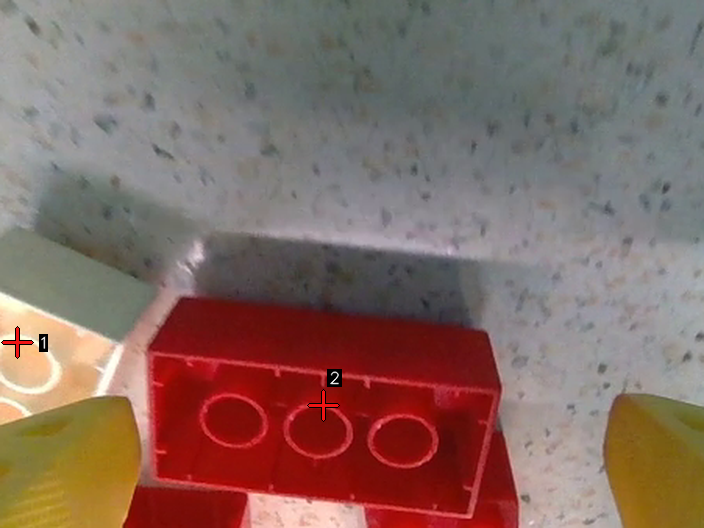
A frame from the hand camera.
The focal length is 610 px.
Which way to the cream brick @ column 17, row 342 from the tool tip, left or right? It's left for the cream brick @ column 17, row 342.
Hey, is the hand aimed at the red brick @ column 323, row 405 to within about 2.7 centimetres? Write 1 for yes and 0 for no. 1
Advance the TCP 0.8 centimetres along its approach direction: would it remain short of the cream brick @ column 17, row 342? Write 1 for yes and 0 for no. 1
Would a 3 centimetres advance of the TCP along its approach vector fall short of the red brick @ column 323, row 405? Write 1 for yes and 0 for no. 0
